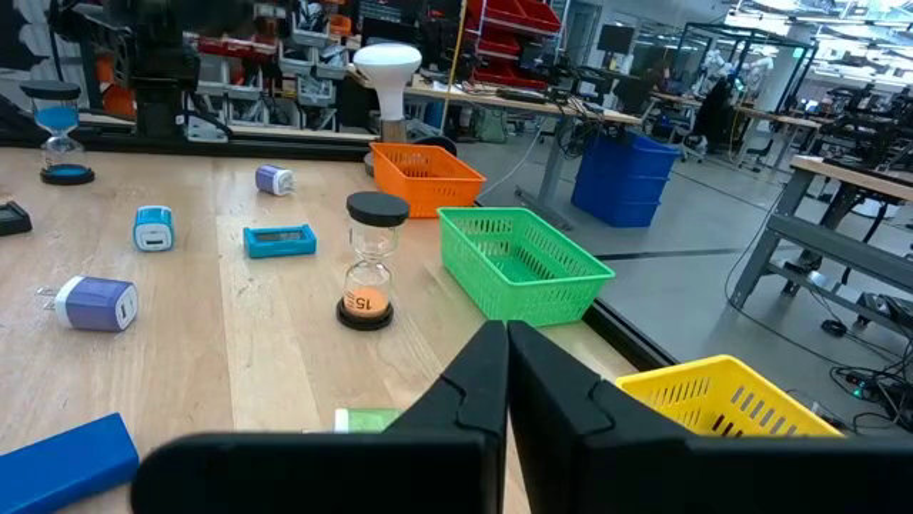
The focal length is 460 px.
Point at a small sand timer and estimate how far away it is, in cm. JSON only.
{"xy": [378, 212], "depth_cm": 33.1}
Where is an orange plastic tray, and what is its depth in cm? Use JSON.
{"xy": [442, 190], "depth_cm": 59.1}
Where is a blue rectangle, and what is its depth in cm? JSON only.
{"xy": [80, 463], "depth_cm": 21.6}
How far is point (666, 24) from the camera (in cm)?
469.3
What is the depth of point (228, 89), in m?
2.148
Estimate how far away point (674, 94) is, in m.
4.937
